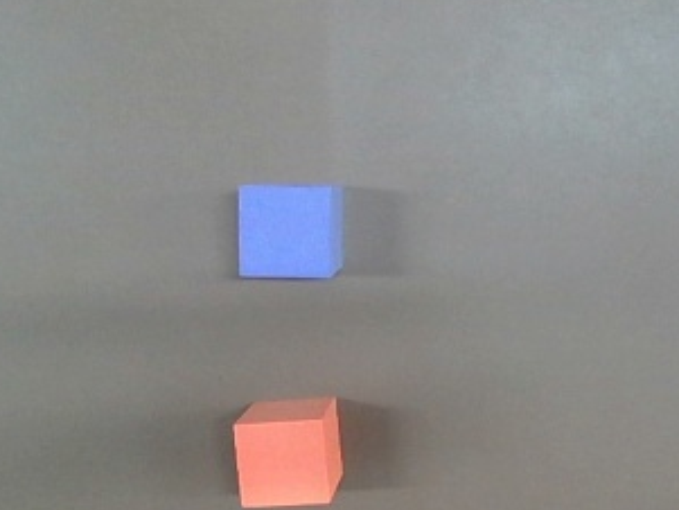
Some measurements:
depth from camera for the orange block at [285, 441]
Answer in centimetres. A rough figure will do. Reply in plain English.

Relative to the camera, the orange block at [285, 441] sits at a depth of 60cm.

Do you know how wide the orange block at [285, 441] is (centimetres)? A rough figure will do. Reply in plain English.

Width-wise, the orange block at [285, 441] comes in at 7cm.

